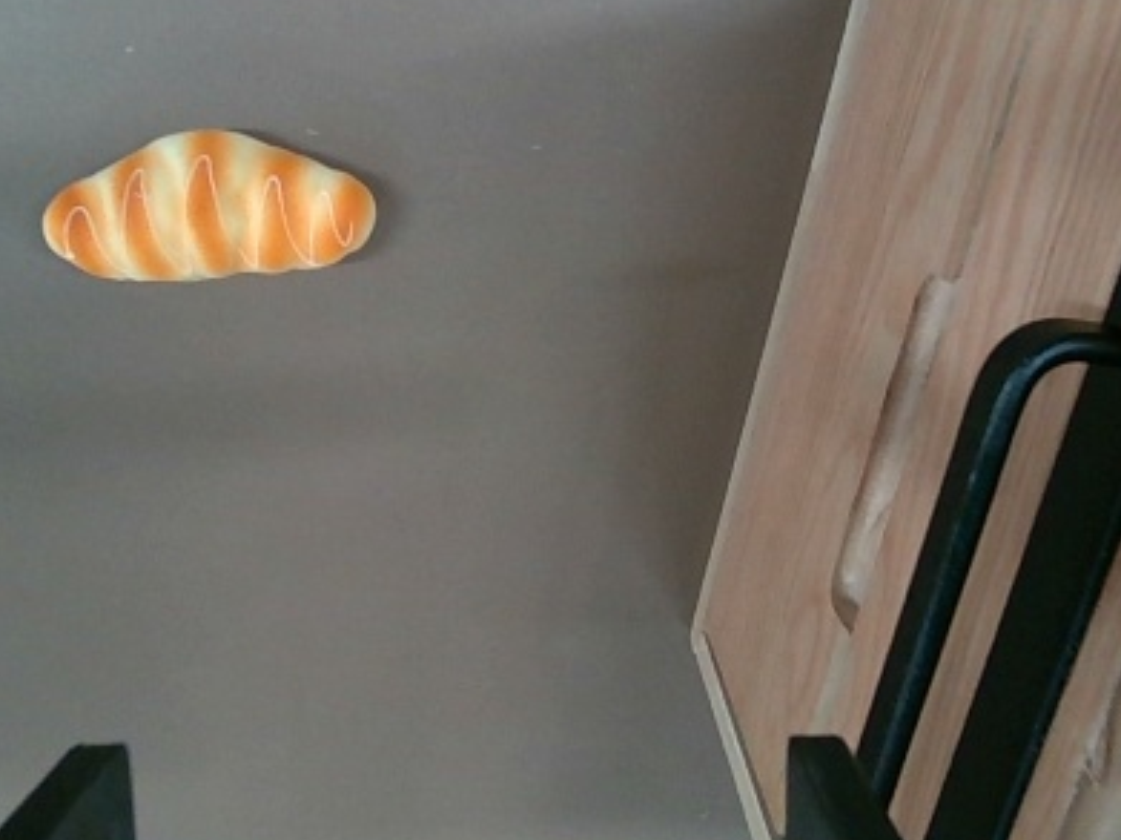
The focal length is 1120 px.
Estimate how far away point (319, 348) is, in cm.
50.6
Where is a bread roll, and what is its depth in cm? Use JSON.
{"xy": [204, 204], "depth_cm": 45.1}
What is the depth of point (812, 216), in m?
0.481
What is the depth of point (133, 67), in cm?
46.8
